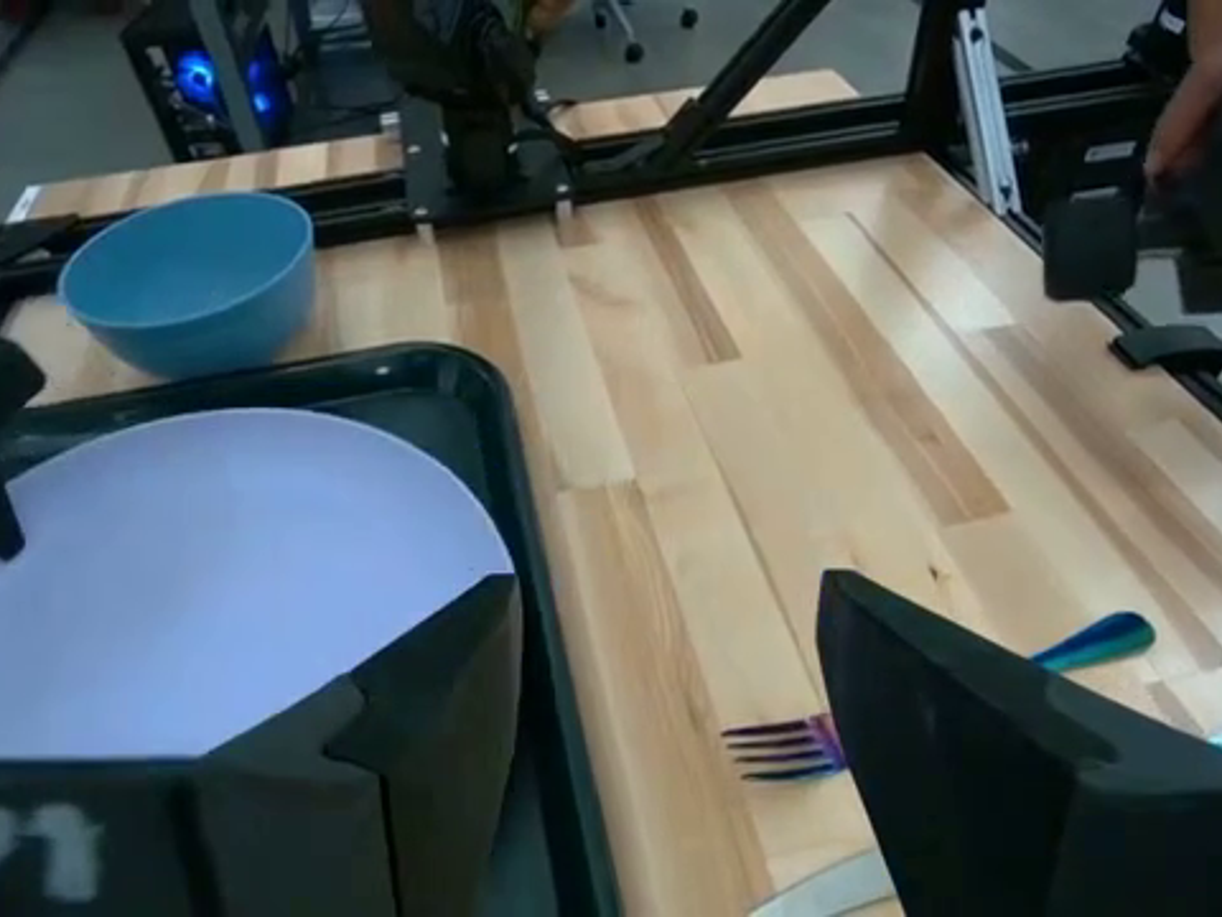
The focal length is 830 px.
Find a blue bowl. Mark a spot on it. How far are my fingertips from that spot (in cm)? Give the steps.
Where the fingertips would meet: at (677, 610), depth ≈ 11.0 cm
Blue bowl: at (184, 284), depth ≈ 55.4 cm
Forward = object depth - fingertip depth = 55.4 - 11.0 = 44.4 cm
Right of the fingertips ≈ -29.1 cm
Down from the fingertips ≈ -14.2 cm
Total distance = sqrt(forward^2 + right^2 + down^2) = sqrt(44.4^2 + (-29.1)^2 + (-14.2)^2) = 55.0 cm
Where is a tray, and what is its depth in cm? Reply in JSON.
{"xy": [418, 390], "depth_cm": 50.0}
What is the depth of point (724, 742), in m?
0.34
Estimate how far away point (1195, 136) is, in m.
0.28
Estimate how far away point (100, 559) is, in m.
0.38
